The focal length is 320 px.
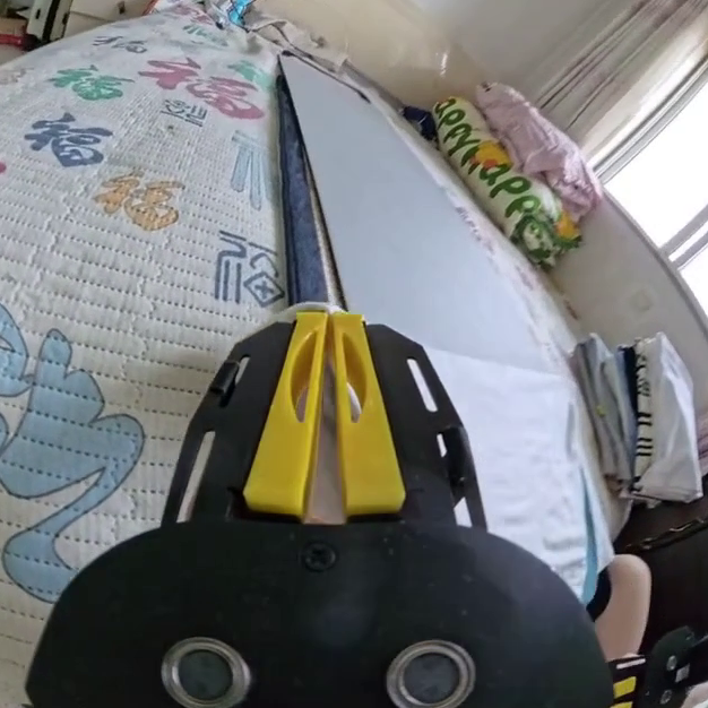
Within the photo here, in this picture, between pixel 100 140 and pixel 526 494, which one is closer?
pixel 100 140

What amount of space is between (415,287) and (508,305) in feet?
1.491

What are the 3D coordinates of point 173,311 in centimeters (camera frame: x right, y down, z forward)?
(-17.6, -3.8, 27.9)

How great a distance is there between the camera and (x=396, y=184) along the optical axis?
827mm

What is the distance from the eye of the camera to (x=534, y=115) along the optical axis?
1666mm

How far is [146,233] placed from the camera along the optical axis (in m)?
0.288

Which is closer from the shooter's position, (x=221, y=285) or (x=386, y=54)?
(x=221, y=285)

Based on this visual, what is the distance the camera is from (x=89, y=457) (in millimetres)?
183

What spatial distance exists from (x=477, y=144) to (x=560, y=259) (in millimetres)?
1131

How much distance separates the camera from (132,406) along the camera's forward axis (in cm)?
22.2

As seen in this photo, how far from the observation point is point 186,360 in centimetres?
26.8

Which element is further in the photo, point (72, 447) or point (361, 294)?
point (361, 294)

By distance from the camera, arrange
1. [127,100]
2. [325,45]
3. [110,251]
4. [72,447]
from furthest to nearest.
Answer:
[325,45]
[127,100]
[110,251]
[72,447]

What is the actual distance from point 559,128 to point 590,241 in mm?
1128

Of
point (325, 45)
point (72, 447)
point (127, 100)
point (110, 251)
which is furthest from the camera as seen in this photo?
point (325, 45)

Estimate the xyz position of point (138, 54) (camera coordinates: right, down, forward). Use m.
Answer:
(-0.541, -0.741, 0.446)

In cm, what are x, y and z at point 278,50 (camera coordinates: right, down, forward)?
(-40.1, -170.7, 124.1)

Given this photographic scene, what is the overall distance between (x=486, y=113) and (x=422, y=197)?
1947mm

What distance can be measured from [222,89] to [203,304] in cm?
70.9

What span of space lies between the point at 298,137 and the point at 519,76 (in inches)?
134.99

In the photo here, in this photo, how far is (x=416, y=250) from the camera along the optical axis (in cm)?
64.6

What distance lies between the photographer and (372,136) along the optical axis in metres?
1.037

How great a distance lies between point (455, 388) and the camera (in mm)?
480
